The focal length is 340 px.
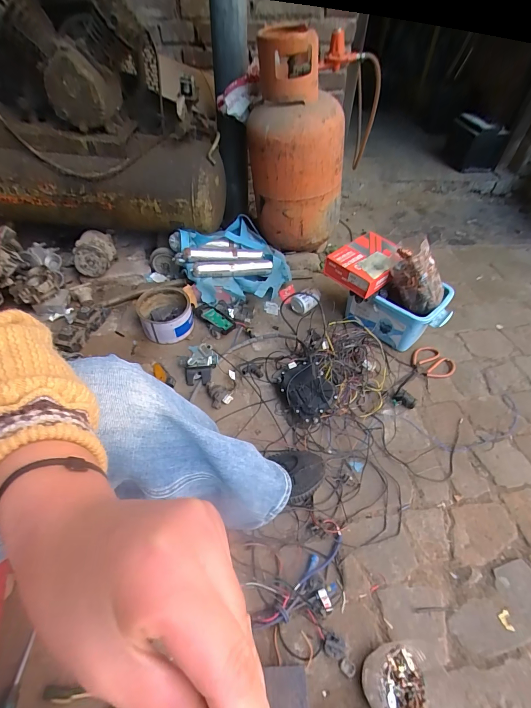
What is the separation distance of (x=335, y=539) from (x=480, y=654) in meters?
0.27

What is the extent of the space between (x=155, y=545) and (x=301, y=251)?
4.124 ft

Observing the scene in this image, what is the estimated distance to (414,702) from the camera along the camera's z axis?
499 millimetres

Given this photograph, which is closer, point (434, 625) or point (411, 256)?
point (434, 625)

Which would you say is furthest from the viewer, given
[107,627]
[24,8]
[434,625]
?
[24,8]

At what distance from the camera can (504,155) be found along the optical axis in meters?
1.58

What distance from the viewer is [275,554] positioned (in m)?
0.65

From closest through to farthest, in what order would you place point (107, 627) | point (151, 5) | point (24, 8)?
1. point (107, 627)
2. point (24, 8)
3. point (151, 5)

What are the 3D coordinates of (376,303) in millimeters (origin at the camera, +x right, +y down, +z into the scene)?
(308, -140, 937)

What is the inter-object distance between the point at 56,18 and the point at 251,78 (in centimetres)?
51.8

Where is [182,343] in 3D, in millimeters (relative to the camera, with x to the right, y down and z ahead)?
(-246, -32, 997)

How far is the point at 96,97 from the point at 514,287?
4.689 feet

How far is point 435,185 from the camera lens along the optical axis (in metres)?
1.63

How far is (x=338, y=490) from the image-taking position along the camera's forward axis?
2.365ft

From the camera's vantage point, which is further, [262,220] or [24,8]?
[262,220]

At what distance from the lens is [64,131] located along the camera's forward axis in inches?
35.16

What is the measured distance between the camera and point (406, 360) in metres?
0.97

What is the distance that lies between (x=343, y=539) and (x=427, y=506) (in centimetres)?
19.7

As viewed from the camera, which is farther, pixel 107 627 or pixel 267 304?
pixel 267 304

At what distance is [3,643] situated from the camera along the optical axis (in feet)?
1.78

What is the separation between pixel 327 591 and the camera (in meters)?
0.59

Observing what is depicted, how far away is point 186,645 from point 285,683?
1.762 ft

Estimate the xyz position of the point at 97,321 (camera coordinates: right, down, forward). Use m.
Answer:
(-0.494, -0.097, 0.996)
